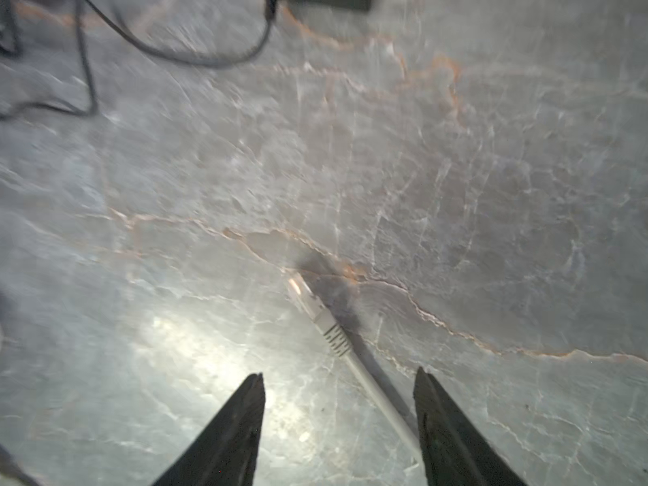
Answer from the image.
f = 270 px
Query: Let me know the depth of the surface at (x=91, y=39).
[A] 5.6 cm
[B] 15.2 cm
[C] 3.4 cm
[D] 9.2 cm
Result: B
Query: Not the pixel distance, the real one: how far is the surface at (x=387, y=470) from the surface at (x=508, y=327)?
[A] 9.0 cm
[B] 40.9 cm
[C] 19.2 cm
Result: A
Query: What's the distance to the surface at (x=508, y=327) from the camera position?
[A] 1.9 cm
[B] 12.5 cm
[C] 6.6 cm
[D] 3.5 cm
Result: B
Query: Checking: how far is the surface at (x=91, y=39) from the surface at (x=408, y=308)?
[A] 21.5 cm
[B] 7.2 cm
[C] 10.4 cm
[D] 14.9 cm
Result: A
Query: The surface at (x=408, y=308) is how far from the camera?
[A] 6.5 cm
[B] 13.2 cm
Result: B
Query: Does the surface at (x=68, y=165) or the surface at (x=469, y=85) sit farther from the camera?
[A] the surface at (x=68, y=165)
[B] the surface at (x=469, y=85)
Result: A
